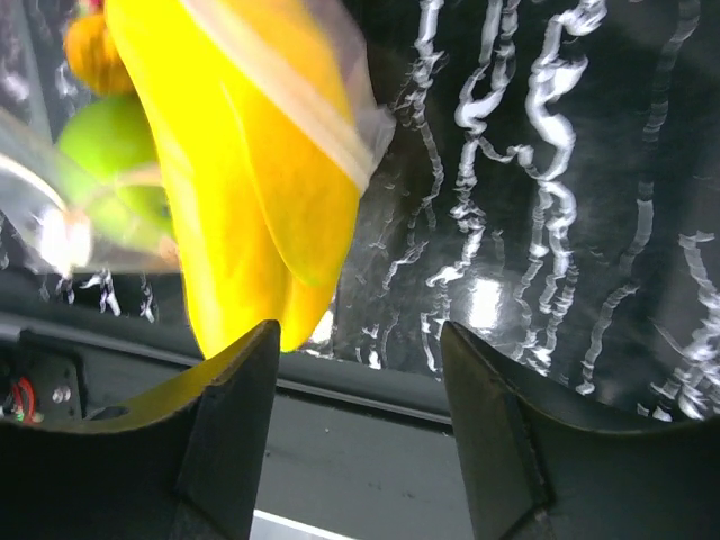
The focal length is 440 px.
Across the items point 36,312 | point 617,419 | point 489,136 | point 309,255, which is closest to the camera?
point 617,419

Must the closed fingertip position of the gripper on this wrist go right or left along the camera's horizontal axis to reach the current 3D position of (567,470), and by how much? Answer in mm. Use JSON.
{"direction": "right", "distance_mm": 29}

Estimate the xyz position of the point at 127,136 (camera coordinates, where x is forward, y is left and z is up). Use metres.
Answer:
(0.199, 0.108, 0.063)

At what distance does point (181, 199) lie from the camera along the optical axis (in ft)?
0.462

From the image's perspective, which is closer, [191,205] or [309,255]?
[191,205]

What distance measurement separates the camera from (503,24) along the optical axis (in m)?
0.242

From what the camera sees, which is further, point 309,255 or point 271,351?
point 309,255

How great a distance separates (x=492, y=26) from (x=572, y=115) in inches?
2.64

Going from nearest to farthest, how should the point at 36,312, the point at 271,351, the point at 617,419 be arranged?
1. the point at 617,419
2. the point at 271,351
3. the point at 36,312

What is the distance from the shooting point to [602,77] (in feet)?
0.778

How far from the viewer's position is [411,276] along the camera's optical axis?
11.64 inches

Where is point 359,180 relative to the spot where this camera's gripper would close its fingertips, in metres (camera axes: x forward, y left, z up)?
(0.023, 0.000, 0.056)

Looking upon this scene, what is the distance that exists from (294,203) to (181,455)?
3.88 inches

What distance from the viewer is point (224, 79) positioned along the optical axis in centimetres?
13.0

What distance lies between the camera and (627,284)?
26.2 cm

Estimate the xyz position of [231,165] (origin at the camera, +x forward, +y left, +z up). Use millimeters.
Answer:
(138, 42, 34)

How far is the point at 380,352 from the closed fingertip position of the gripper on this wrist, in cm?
17.2

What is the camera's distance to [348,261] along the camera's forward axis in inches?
11.99

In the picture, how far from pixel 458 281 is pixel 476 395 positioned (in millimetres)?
191

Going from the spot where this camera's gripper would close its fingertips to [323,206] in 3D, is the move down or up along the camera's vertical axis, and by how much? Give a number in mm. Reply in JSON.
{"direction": "up", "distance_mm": 44}

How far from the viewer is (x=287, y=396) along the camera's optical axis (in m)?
0.349

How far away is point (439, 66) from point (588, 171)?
0.347ft

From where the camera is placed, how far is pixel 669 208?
0.246 m

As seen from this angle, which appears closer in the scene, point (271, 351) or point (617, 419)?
point (617, 419)

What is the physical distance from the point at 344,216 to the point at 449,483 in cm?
24.8

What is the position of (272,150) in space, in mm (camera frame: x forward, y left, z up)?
(142, 29, 40)

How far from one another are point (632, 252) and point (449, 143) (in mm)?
126
